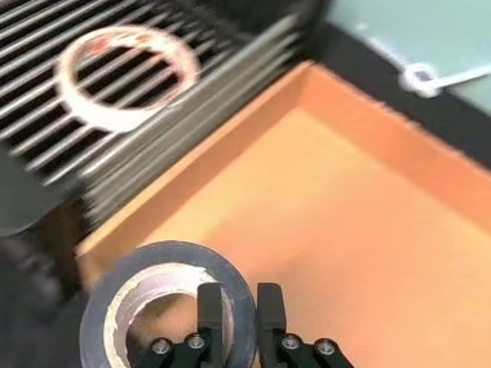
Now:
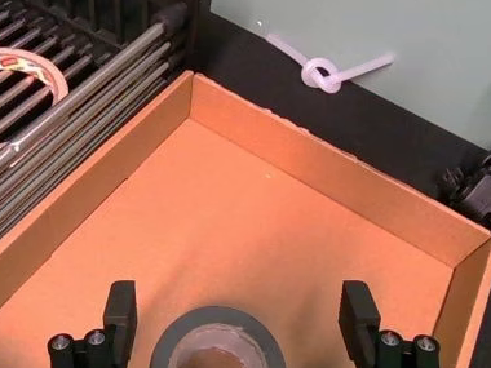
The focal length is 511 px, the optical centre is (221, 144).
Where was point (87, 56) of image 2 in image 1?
[209, 41]
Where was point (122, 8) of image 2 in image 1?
[248, 0]
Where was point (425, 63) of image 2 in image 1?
out of view
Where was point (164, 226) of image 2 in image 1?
[274, 198]
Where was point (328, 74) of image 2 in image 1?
[428, 79]
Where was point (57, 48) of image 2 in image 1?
[180, 32]
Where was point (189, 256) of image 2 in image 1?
[296, 226]
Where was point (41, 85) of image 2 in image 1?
[167, 64]
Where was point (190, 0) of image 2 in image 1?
out of view
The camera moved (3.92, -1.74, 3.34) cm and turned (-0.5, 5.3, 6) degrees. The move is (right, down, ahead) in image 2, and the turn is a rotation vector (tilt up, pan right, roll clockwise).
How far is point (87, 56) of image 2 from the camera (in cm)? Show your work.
Same point in image 1: (209, 41)
Lens distortion: small
With the camera's turn undone = (209, 41) rotated by (0.5, -5.3, -6) degrees = (150, 40)
Parallax in x = 150 − 87 = 63 px
Pixels from centre = 150 − 221 = -71 px
Depth = (focal length × move right − pixels from centre × move ahead) ÷ parallax = (511 × 3.92 − (-71) × 3.34) ÷ 63 = (2003.12 − (-237.14)) ÷ 63 = 2240.26 ÷ 63 = 35.6 cm
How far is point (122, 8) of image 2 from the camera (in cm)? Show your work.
Same point in image 1: (248, 0)
Lens distortion: small
With the camera's turn undone = (248, 0) rotated by (0.5, -5.3, -6) degrees = (185, -4)
Parallax in x = 185 − 122 = 63 px
Pixels from centre = 185 − 221 = -36 px
Depth = (focal length × move right − pixels from centre × move ahead) ÷ parallax = (511 × 3.92 − (-36) × 3.34) ÷ 63 = (2003.12 − (-120.24)) ÷ 63 = 2123.36 ÷ 63 = 33.7 cm
